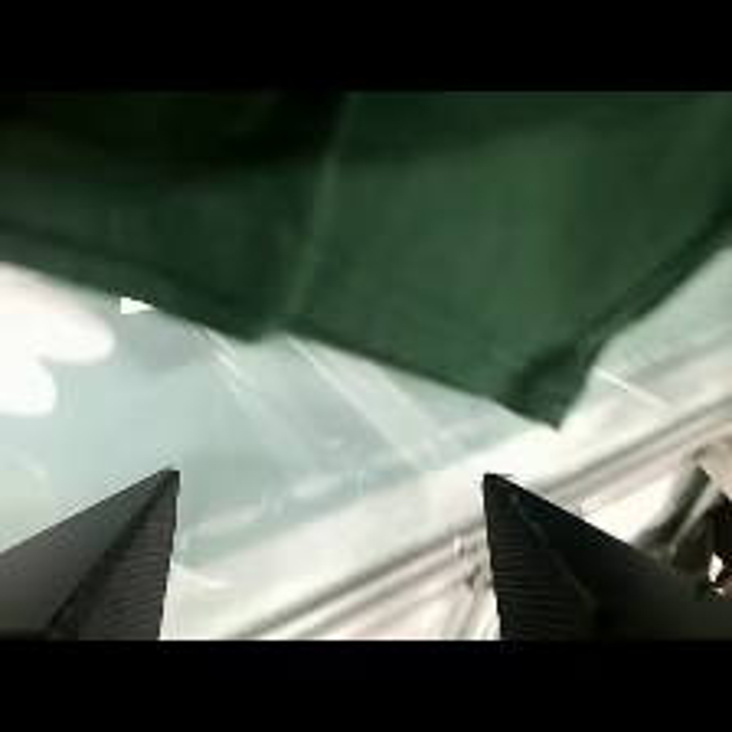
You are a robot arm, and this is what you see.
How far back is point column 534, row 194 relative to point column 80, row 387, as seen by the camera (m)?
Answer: 0.063
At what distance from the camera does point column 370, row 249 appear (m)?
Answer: 0.222
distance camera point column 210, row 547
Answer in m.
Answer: 0.259
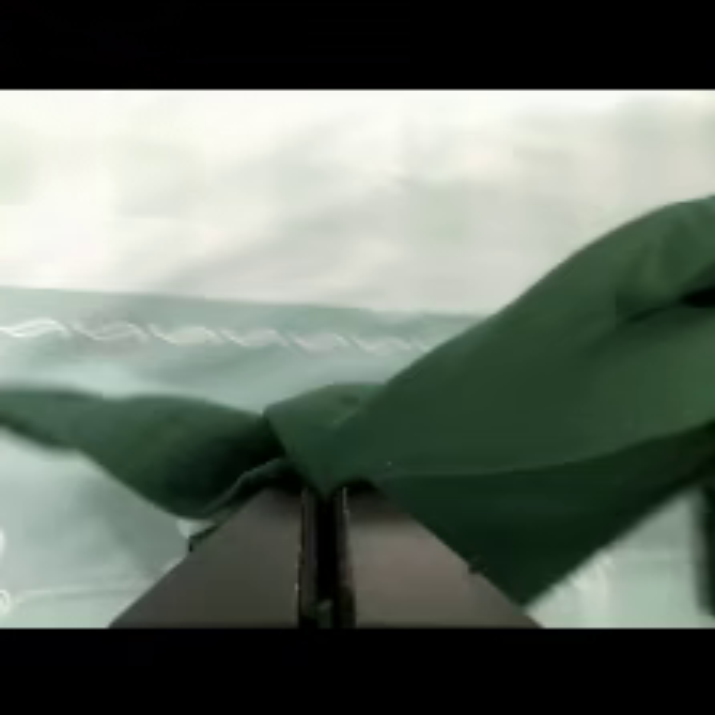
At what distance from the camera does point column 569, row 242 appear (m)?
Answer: 0.471
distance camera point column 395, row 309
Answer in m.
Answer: 0.414
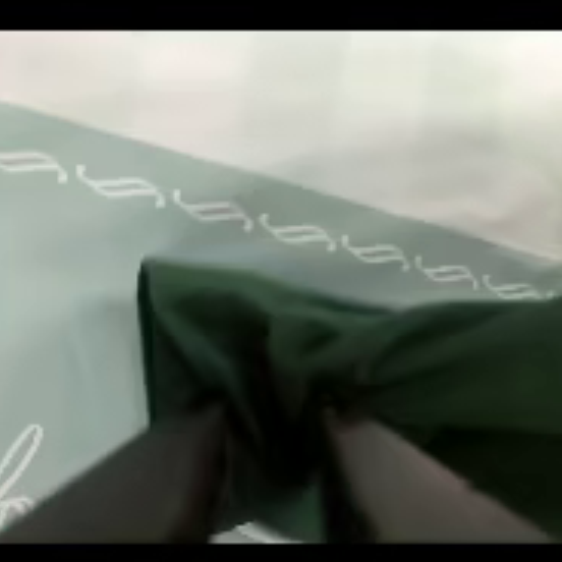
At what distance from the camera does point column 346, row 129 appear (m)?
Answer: 0.299
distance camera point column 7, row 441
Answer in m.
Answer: 0.241
